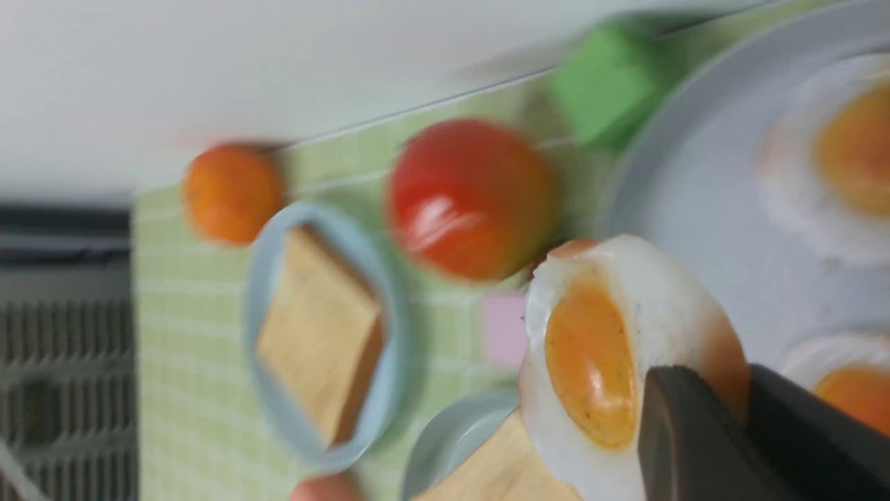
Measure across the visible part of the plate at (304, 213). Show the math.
Real span ≈ 18.3 cm
Edges: (322, 472), (330, 208)
Span in pixels = √((330 - 322)² + (472 - 208)²) = 264 px
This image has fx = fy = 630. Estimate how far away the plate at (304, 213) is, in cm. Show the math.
Distance = focal length × real span / span in pixels = 630 × 18.3 / 264 = 43.7 cm
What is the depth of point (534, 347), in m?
0.18
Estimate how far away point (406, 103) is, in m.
0.36
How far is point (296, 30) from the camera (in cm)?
25.2
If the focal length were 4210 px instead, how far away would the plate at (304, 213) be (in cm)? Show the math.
Distance = focal length × real span / span in pixels = 4210 × 18.3 / 264 = 291.8 cm
